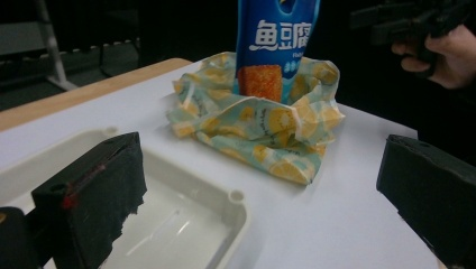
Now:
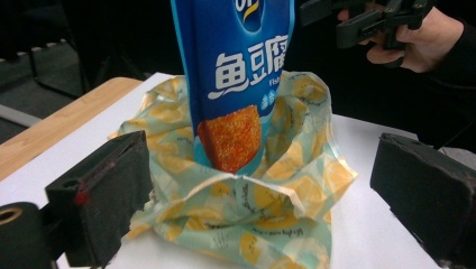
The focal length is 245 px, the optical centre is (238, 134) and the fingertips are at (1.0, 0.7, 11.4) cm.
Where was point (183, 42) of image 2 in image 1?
[241, 7]
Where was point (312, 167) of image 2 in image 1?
[312, 104]
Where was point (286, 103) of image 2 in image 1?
[305, 80]
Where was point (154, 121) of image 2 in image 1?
[205, 79]
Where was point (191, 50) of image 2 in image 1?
[245, 13]
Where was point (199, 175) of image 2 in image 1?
[233, 98]
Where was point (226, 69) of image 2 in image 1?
[264, 31]
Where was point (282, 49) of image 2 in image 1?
[305, 33]
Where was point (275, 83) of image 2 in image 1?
[297, 56]
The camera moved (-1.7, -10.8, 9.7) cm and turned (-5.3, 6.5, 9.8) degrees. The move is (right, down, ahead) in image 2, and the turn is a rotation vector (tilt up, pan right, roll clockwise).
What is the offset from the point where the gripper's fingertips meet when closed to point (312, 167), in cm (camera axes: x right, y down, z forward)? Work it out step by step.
In image 1: (312, 104)
Lens distortion: small
Without the rotation = (312, 104) rotated by (5.3, -6.5, -9.8) degrees = (276, 72)
Parallax in y = 72 - 167 = -95 px
Pixels from centre = 72 - 134 = -62 px
Depth = (focal length * move down - pixels from centre * move ahead) / parallax = (245 * (-10.8) - (-62) * 9.7) / (-95) = (-2646 - (-601.4)) / (-95) = -2044.6 / (-95) = 21.5 cm
Right of the camera = (x - centre x) * depth / focal length = (312 - 238) * 21.5 / 245 = 6.5 cm
Down from the camera = (y - centre y) * depth / focal length = (167 - 134) * 21.5 / 245 = 2.9 cm
From the fingertips = (right, down, depth) - fingertips = (6.5, 2.9, 21.5) - (1.0, 0.7, 11.4) = (5.5, 2.2, 10.1) cm
Would closing now pinch that exact spot? no
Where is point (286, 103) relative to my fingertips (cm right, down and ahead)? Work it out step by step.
In image 1: (305, 80)
Lens distortion: small
Without the rotation = (305, 80) rotated by (5.3, -6.5, -9.8) degrees = (265, 49)
Parallax in y = 49 - 103 = -54 px
Pixels from centre = 49 - 134 = -85 px
Depth = (focal length * move down - pixels from centre * move ahead) / parallax = (245 * (-10.8) - (-85) * 9.7) / (-54) = (-2646 - (-824.5)) / (-54) = -1821.5 / (-54) = 33.7 cm
Right of the camera: about 6.8 cm
Down from the camera: about -4.3 cm
From the fingertips = (right, down, depth) - fingertips = (6.8, -4.3, 33.7) - (1.0, 0.7, 11.4) = (5.8, -5.0, 22.3) cm
Would closing now pinch that exact spot? no
